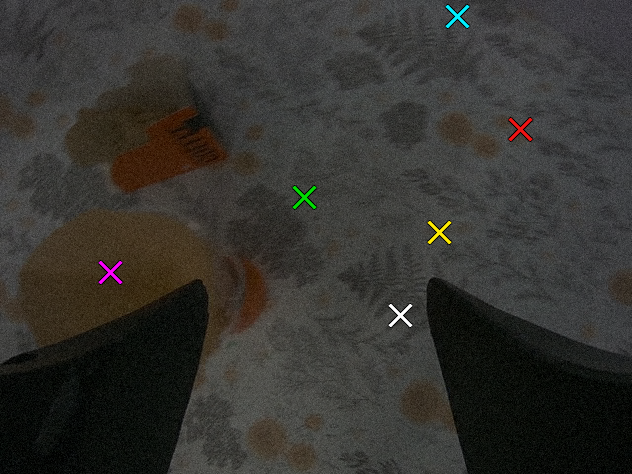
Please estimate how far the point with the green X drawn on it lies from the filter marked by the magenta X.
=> 26.3 cm
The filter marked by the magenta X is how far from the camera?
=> 21.6 cm
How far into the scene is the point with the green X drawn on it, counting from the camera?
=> 45.0 cm
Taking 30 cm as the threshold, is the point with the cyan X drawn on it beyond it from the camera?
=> yes
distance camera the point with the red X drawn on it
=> 45.7 cm
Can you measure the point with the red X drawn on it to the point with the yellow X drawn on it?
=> 16.0 cm
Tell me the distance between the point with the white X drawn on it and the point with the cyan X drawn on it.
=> 37.5 cm
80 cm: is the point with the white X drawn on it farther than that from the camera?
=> no
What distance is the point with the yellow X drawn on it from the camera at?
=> 44.3 cm
